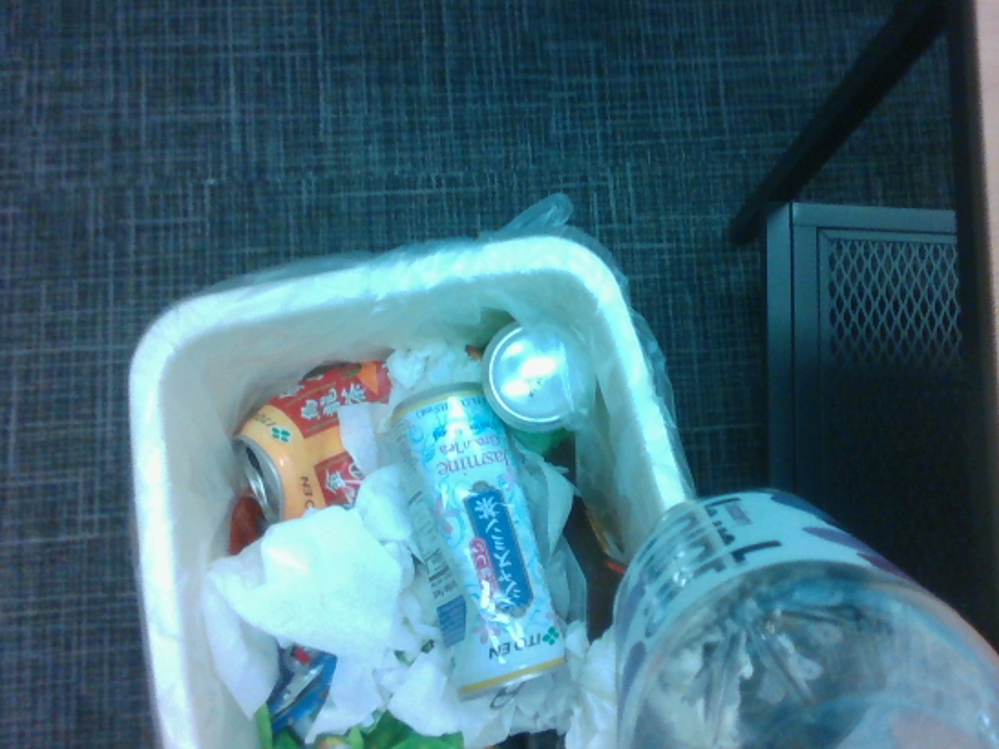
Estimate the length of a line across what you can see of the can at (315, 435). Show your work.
True span ≈ 7.2 cm
Endpoints: (304, 378), (330, 505)
Span in the image = sqrt((330 - 304)^2 + (505 - 378)^2) = 130 px
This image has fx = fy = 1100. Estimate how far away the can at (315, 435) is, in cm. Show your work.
Distance from the camera = focal length * true span / span in the image = 1100 * 7.2 / 130 = 60.9 cm
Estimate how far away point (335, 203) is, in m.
0.91
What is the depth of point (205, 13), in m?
0.93
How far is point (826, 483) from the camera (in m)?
0.81
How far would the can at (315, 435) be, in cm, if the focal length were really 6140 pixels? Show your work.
Distance from the camera = focal length * true span / span in the image = 6140 * 7.2 / 130 = 340.1 cm
